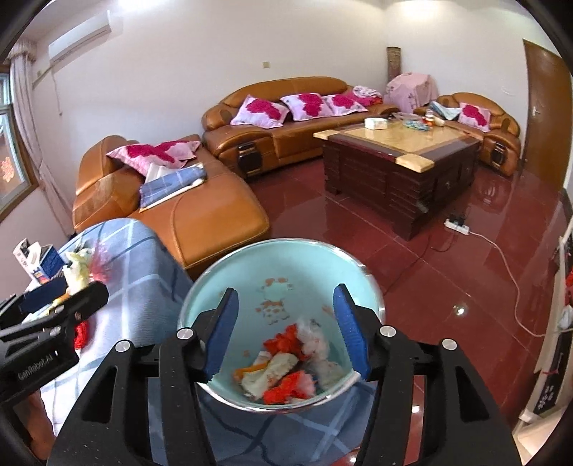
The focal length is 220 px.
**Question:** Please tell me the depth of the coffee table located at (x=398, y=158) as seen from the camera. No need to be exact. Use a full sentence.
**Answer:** From where the picture was taken, the coffee table located at (x=398, y=158) is about 877mm away.

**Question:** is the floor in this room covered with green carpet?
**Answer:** no, it's shiny dark red

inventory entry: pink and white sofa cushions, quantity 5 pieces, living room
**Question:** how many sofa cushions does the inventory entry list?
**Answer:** 5 pieces

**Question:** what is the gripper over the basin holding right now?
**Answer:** its jaws are open and it doesn't seem to be holding anything.

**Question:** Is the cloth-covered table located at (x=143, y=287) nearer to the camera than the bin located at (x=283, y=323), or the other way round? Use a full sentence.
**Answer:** Between the bin located at (x=283, y=323) and the cloth-covered table located at (x=143, y=287), the one closer to the camera is the cloth-covered table.

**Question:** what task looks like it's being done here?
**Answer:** sorting small items with a basin

